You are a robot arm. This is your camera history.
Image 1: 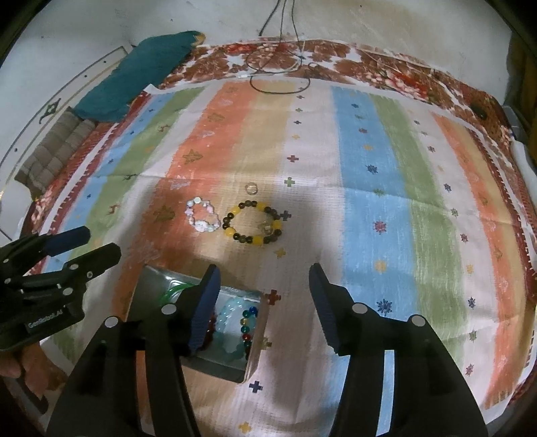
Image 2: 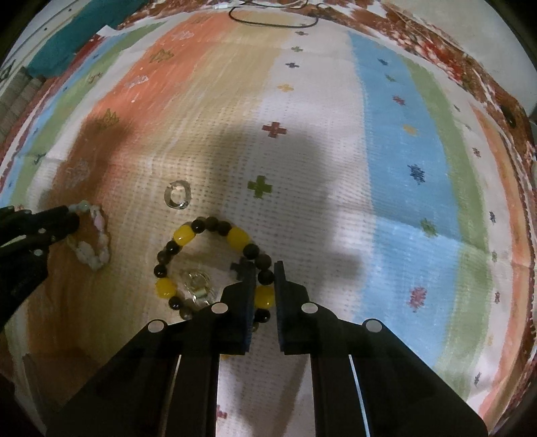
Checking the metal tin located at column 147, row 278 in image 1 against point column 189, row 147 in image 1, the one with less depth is the metal tin located at column 147, row 278 in image 1.
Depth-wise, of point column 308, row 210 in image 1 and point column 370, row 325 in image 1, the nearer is point column 370, row 325 in image 1.
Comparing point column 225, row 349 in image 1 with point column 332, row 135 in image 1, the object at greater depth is point column 332, row 135 in image 1.
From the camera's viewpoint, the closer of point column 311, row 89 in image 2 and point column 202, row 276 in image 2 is point column 202, row 276 in image 2.
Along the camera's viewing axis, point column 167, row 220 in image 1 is 29.9 cm out.
